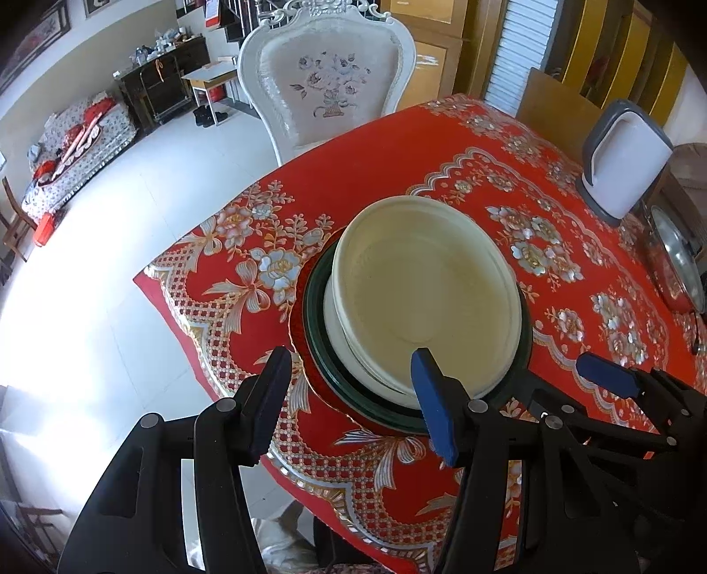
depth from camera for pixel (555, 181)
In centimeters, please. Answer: About 38.8 cm
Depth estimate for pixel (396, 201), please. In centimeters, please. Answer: About 18.2 cm
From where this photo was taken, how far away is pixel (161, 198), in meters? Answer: About 1.394 m
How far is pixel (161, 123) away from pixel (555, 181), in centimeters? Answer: About 322.3 cm
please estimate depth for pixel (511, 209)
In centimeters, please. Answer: About 33.6 cm
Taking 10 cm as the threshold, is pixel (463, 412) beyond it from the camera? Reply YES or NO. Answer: NO
